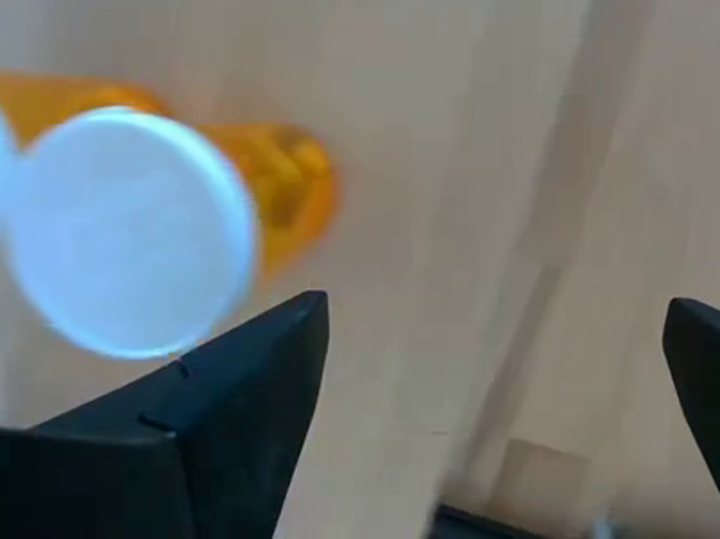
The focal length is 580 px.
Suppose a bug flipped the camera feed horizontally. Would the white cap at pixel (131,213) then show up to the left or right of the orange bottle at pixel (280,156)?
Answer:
Right
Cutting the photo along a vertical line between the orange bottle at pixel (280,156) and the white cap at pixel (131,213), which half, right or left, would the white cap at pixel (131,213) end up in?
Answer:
Left
